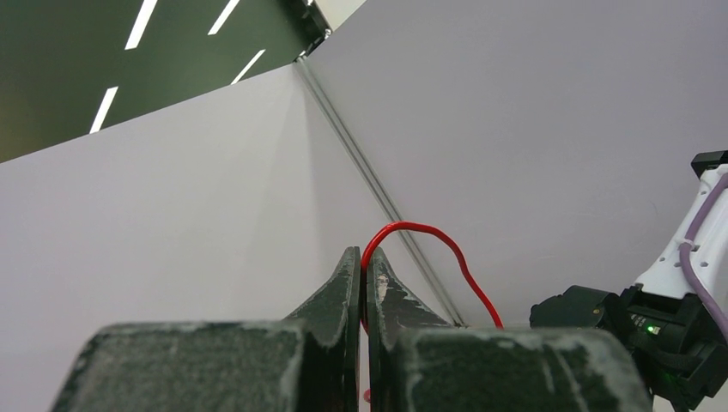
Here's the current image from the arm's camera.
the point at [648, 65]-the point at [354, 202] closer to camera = The point at [648, 65]
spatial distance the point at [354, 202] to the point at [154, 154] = 0.52 m
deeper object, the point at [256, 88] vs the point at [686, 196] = The point at [256, 88]
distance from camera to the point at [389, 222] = 1.14 m
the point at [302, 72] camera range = 1.06 m
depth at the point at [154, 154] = 0.73 m
